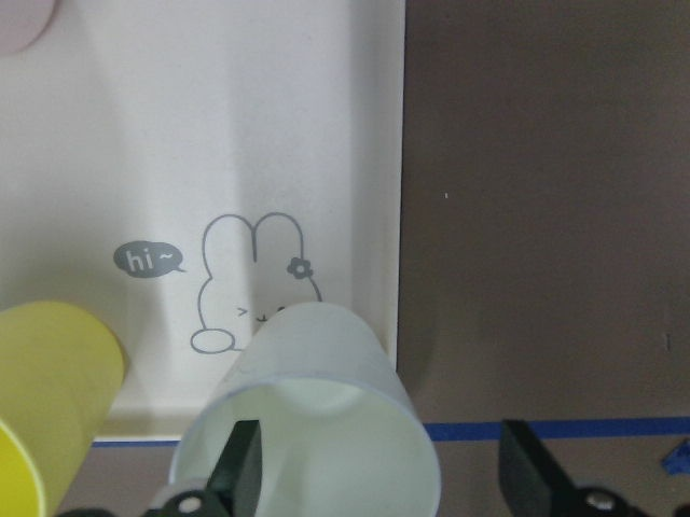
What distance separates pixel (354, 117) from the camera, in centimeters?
19.5 cm
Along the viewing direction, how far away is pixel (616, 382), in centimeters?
23.2 cm
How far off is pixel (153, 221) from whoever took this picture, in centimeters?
20.5 cm
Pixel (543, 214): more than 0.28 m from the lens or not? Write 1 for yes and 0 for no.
0
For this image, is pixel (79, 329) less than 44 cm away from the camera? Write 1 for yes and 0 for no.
1
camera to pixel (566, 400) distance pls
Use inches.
9.2 in
